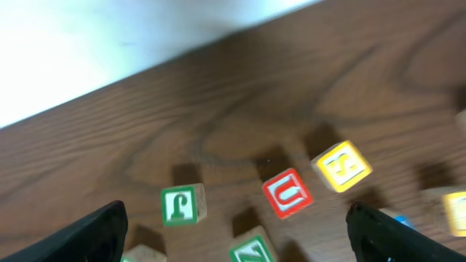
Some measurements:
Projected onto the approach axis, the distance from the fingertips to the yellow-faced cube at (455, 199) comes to 6.0 centimetres.
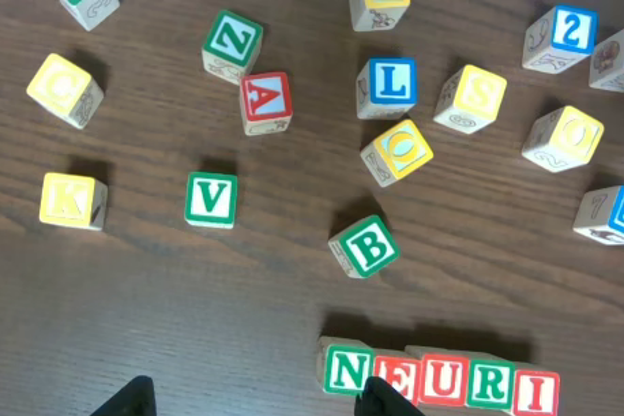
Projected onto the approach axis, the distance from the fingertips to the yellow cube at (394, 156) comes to 20.3 centimetres.
